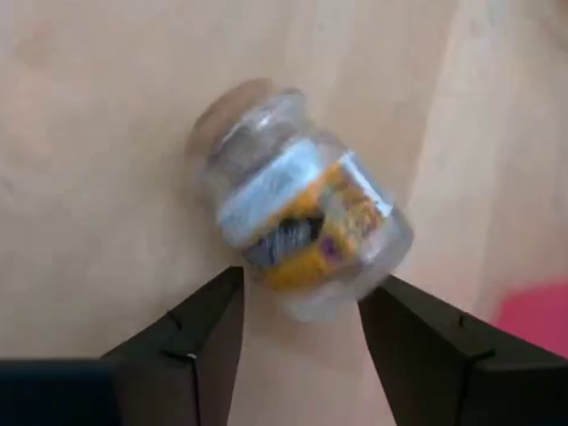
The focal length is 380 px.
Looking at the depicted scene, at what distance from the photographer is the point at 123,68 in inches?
4.66

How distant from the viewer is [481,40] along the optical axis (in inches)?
8.52

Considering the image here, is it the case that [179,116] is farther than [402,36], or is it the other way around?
[402,36]

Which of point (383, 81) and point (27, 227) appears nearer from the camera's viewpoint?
point (27, 227)

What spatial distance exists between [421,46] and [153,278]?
0.167 m

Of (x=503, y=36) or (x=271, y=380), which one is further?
(x=503, y=36)

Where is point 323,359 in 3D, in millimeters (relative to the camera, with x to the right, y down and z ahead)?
(13, 48, 126)

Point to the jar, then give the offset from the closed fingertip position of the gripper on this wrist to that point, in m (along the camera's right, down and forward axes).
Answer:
(298, 240), offset (-0.001, -0.012, -0.014)

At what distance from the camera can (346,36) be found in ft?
0.553

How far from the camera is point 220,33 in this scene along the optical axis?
0.455 feet

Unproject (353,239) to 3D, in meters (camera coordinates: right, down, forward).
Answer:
(0.016, 0.006, 0.092)

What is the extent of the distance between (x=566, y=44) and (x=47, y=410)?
1.093ft

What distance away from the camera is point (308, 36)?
0.519 feet

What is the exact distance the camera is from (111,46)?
0.118 metres

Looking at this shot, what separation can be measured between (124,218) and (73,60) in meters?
0.051

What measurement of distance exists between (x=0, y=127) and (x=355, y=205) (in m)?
0.096

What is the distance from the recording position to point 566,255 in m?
0.204

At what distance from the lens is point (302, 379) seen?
12.1 cm
